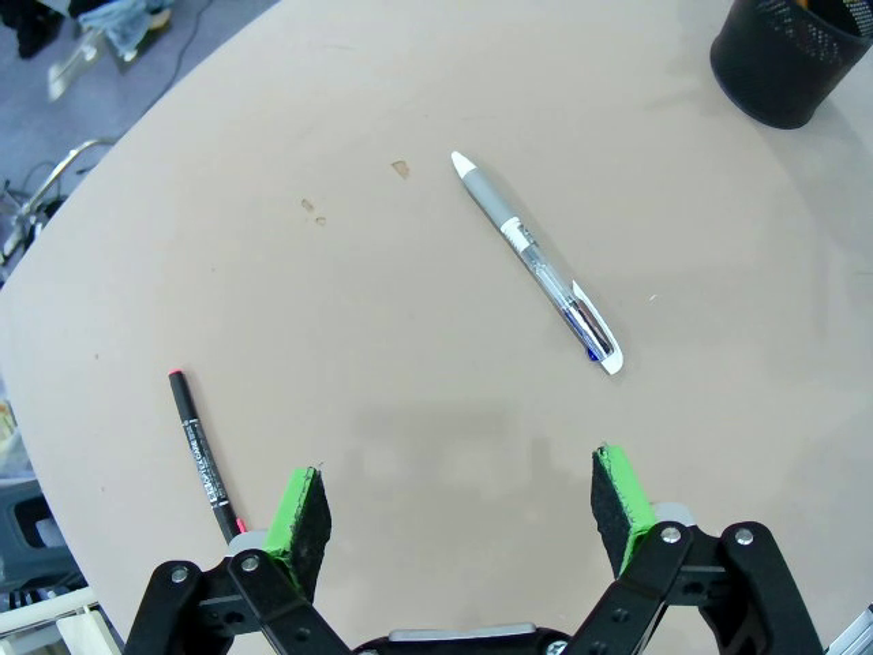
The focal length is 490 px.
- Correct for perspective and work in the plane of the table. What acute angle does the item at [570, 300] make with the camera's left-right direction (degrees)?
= 56
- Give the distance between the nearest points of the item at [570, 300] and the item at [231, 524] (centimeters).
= 19.5
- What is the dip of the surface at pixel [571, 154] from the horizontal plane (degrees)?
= 0
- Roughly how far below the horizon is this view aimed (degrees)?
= 78
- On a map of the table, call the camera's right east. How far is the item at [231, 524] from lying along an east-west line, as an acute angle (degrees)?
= 66
